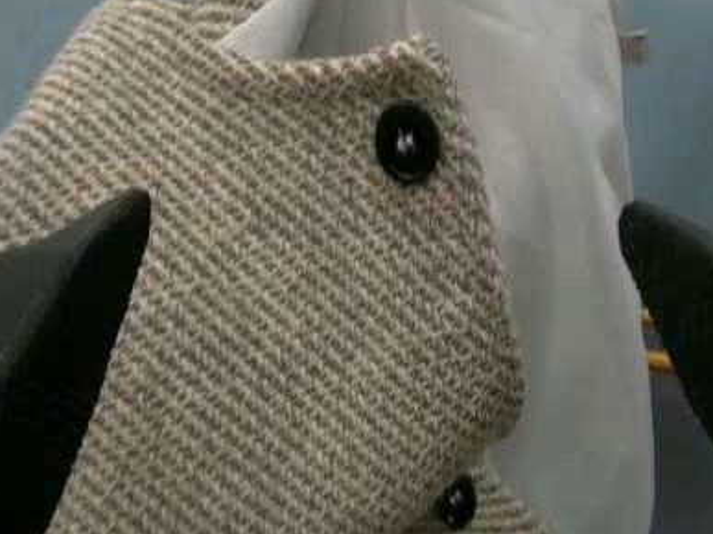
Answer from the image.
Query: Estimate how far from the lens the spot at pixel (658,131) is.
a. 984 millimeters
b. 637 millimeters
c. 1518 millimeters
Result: b
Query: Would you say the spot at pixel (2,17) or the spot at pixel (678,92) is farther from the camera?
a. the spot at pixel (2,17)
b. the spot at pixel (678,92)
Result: b
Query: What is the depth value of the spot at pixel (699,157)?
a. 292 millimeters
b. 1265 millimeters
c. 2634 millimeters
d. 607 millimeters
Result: d
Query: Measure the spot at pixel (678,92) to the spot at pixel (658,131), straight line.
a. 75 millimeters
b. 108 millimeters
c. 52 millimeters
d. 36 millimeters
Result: d
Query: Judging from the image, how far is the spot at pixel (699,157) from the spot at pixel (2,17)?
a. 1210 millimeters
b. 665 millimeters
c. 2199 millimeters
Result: b
